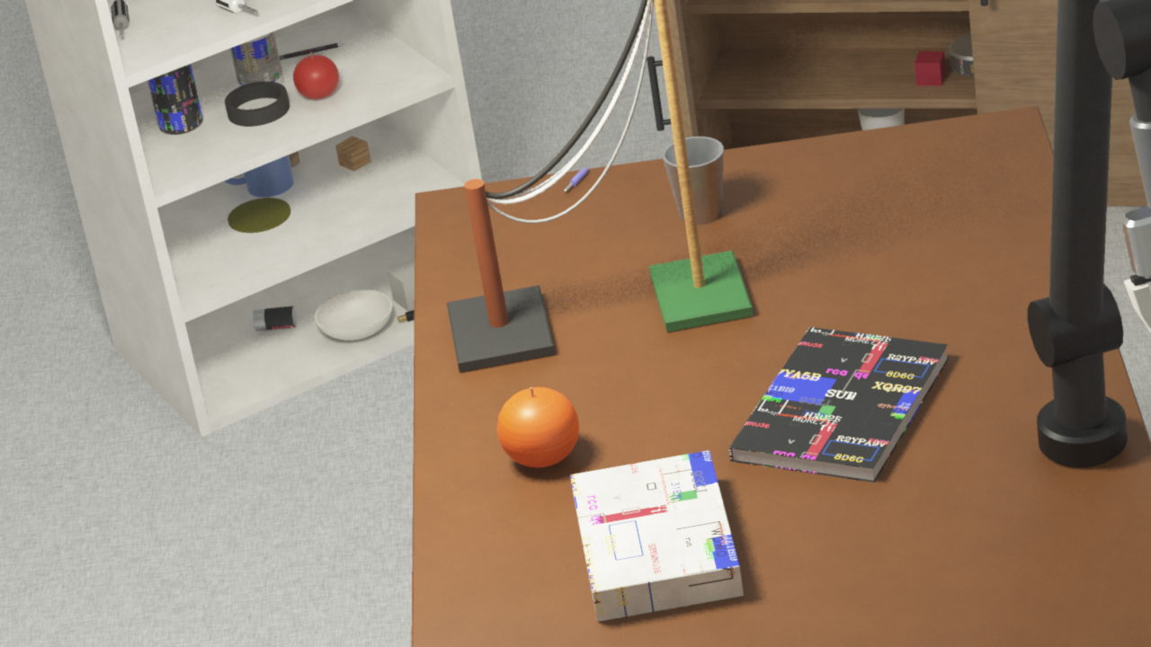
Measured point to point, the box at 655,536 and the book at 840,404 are 1 ft apart.
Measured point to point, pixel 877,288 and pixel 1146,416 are 4 ft apart.
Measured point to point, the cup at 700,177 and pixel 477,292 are 1 ft apart.
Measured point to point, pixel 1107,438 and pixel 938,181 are 2 ft apart.
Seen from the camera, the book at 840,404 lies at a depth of 11 ft.
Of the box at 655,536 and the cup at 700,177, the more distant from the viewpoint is the cup.
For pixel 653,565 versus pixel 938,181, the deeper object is pixel 938,181.
